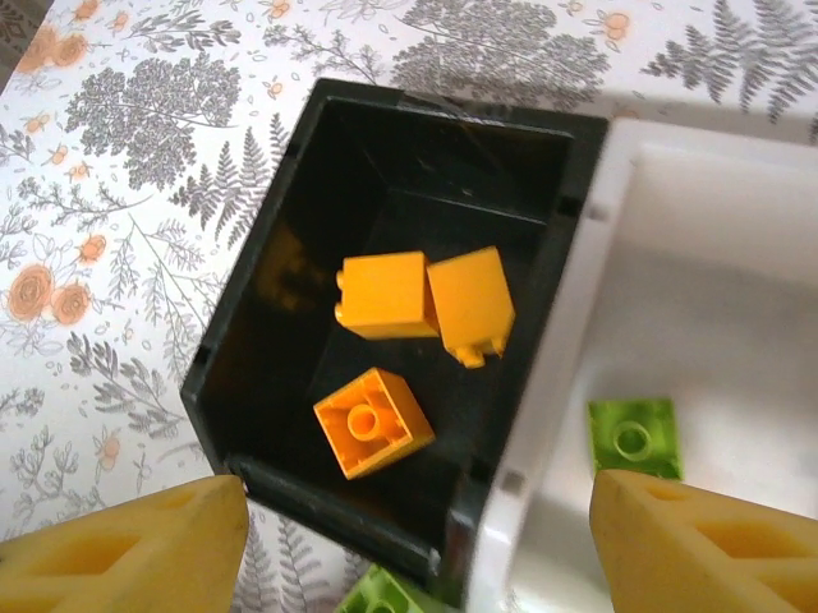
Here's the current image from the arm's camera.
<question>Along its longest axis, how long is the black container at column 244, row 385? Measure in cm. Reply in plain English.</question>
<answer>The object referred to as the black container at column 244, row 385 is roughly 17.9 centimeters long.</answer>
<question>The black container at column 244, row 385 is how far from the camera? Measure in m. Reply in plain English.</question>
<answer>From where the picture was taken, the black container at column 244, row 385 is about 0.209 meters away.</answer>
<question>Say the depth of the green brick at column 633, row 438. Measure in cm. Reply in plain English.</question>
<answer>The camera is separated from the green brick at column 633, row 438 by 18.9 centimeters.</answer>
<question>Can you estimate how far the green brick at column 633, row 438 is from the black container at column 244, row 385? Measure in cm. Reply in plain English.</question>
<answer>The estimated distance from the green brick at column 633, row 438 to the black container at column 244, row 385 is 15.7 centimeters.</answer>
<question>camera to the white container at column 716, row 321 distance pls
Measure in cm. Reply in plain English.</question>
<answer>Measured from the camera, the white container at column 716, row 321 is 21.1 centimeters away.</answer>
